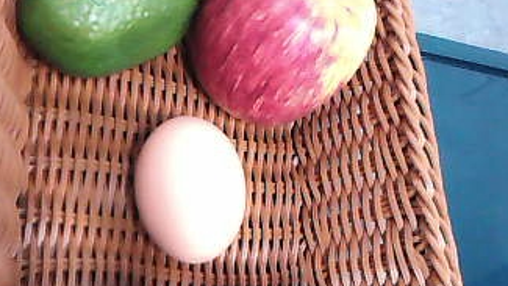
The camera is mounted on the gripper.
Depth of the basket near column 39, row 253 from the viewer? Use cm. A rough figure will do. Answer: 27 cm.
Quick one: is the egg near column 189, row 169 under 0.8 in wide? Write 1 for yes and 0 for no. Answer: 0
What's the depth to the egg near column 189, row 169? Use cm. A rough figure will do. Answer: 27 cm.
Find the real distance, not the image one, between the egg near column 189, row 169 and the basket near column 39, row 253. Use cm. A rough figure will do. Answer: 7 cm.
